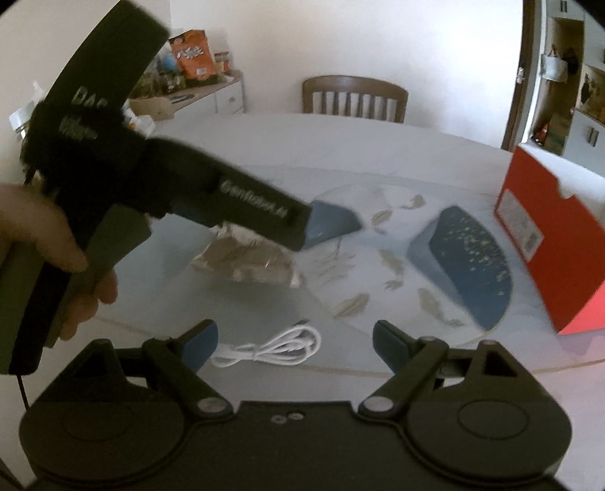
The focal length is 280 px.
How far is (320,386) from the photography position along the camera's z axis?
6.79 inches

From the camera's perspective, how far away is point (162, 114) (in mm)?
663

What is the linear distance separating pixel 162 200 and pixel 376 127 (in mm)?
542

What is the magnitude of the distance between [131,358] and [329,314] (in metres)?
0.159

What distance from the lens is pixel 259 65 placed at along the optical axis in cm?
104.4

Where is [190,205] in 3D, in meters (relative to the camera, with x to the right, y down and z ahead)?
(-0.048, -0.024, 0.120)

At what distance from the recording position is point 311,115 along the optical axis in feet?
1.947

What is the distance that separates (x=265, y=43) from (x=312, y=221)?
113.0 centimetres

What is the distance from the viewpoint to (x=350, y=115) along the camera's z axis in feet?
3.727

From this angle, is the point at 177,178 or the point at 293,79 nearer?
the point at 177,178

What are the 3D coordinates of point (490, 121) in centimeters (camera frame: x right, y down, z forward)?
(92.8, -65.7, 99.0)

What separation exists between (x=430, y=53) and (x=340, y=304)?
4.059ft

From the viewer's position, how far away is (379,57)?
3.076 ft

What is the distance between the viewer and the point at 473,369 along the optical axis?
0.209ft

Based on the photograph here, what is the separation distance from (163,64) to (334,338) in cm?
130.8

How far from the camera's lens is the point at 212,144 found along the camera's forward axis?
0.483m

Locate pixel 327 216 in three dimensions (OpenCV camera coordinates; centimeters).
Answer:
(3.3, -4.7, 30.8)

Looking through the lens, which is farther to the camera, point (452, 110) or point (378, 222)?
point (452, 110)

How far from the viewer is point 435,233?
0.286 m

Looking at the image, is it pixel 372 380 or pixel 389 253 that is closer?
pixel 372 380

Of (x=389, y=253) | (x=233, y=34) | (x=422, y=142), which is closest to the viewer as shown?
(x=389, y=253)

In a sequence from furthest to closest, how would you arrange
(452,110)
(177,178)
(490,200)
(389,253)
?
(452,110) > (490,200) > (389,253) > (177,178)

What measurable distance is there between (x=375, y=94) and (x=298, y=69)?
13.94 inches
